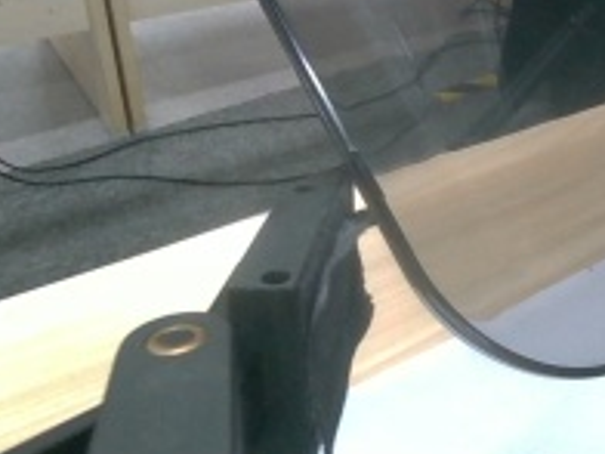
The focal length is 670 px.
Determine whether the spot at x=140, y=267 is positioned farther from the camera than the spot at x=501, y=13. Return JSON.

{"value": true}

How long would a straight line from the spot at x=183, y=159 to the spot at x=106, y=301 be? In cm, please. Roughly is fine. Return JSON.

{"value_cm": 115}

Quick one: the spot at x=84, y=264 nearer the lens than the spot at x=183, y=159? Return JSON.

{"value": true}

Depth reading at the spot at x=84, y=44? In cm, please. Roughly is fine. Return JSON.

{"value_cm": 137}

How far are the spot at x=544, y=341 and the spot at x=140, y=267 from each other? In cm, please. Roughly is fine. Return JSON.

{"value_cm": 19}

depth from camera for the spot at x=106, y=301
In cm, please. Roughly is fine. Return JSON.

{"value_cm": 26}

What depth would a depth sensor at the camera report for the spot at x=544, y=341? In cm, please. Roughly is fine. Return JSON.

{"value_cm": 11}

